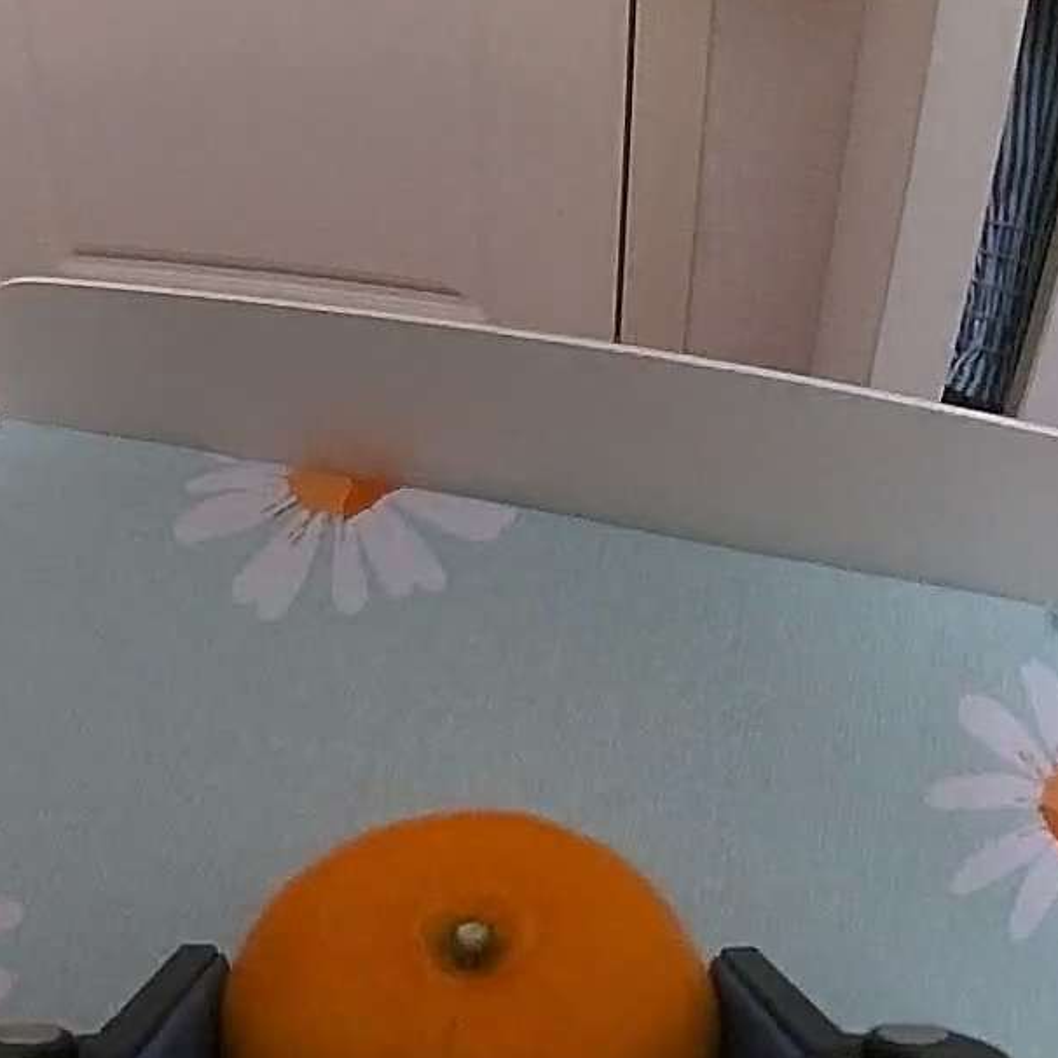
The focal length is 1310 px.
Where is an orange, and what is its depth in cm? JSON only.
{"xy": [465, 1029], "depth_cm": 11.9}
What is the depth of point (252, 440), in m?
0.246
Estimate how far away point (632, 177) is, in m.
1.094
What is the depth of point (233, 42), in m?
1.097
